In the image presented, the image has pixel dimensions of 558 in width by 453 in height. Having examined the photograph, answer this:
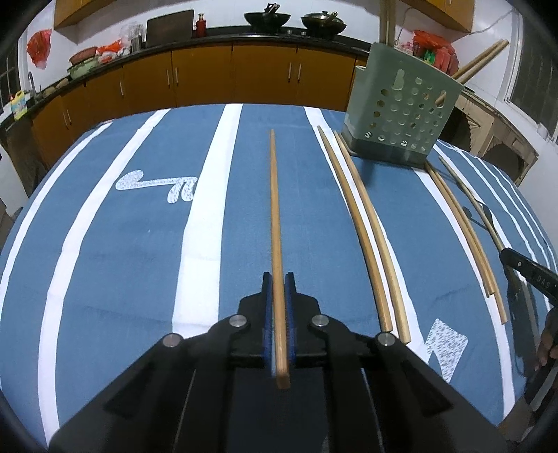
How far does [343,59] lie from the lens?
0.99 m

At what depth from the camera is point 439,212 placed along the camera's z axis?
0.641 feet

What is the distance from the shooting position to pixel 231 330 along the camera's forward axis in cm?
7.1

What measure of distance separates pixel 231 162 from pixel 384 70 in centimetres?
18.8

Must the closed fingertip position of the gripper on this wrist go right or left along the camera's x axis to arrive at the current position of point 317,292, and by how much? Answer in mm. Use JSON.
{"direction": "right", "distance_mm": 25}

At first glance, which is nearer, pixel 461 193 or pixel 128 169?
pixel 128 169

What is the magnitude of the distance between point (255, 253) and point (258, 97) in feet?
4.43

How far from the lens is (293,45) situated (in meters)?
0.92

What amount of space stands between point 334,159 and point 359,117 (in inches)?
2.35

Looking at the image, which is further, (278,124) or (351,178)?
(278,124)

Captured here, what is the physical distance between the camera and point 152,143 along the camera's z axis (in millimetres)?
229

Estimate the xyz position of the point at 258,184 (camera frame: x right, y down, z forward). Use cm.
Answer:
(-1.8, -3.9, 19.0)

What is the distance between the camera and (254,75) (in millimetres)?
1068

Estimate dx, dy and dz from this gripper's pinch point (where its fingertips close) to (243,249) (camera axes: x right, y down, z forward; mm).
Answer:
(-24, -20, 15)

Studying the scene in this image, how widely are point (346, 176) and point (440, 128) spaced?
163mm

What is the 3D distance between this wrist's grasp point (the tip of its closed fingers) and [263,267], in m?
0.01

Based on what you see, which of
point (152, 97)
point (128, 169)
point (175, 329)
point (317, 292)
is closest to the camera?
point (175, 329)

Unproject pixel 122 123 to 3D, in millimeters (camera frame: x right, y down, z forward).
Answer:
(-282, -187, 276)

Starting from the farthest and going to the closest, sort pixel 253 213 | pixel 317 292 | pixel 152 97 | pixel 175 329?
pixel 152 97
pixel 253 213
pixel 317 292
pixel 175 329

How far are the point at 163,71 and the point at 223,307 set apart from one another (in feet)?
4.87

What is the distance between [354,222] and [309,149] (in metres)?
0.12

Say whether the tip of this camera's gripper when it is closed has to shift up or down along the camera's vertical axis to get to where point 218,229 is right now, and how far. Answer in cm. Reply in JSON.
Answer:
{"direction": "up", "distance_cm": 3.3}

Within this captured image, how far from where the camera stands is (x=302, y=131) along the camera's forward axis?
27.0 cm

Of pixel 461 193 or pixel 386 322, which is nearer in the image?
pixel 386 322

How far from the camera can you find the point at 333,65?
40.44 inches

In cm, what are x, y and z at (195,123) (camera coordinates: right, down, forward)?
(-11.9, -14.9, 26.6)

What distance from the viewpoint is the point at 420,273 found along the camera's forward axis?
0.14 meters
